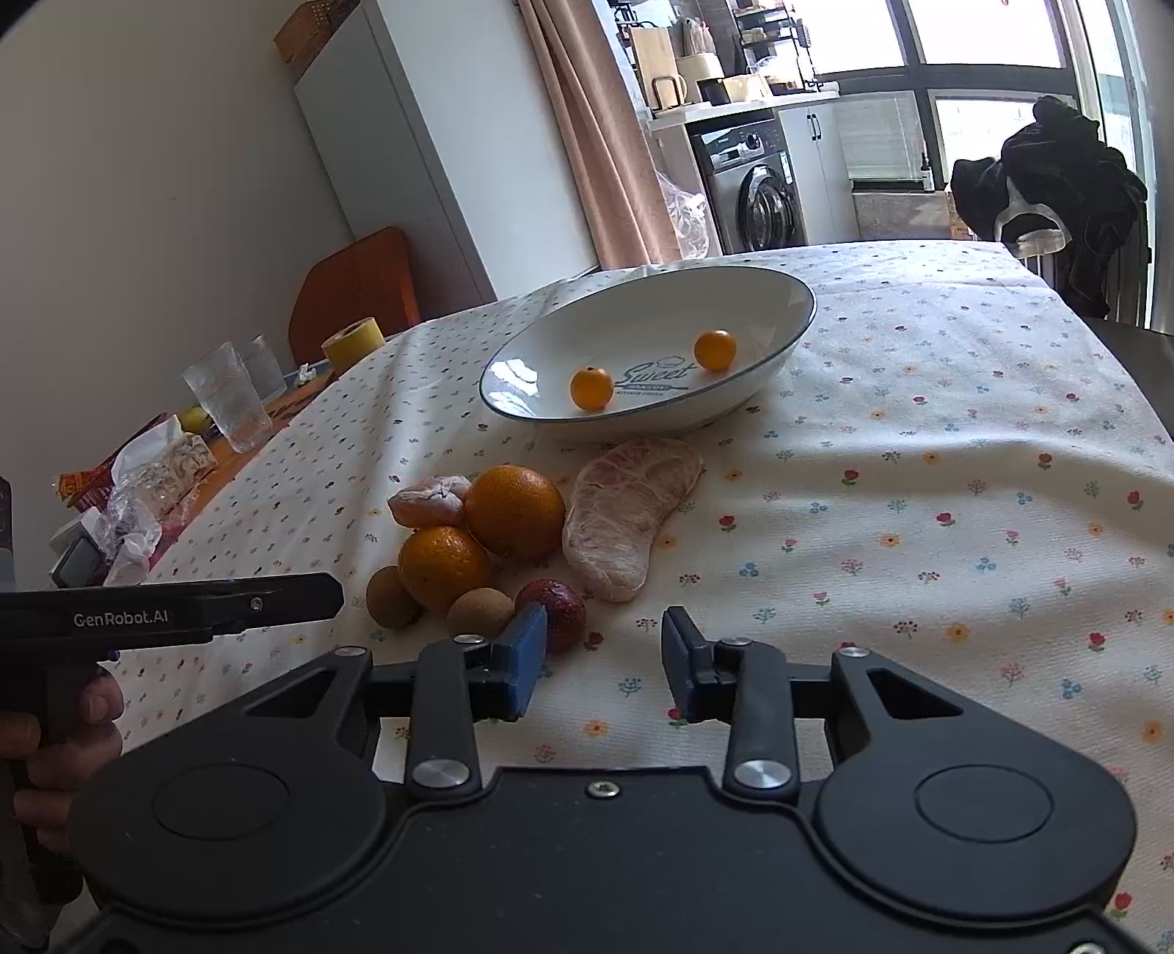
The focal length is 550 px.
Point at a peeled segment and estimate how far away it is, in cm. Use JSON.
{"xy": [430, 500], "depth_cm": 21.3}
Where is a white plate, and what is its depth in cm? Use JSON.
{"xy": [777, 290], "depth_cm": 31.3}
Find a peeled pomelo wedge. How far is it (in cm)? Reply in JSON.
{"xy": [624, 514], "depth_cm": 21.8}
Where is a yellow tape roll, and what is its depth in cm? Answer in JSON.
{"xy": [354, 340], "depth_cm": 60.8}
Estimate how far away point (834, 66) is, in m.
1.892
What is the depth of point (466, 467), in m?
0.319
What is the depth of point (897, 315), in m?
0.307
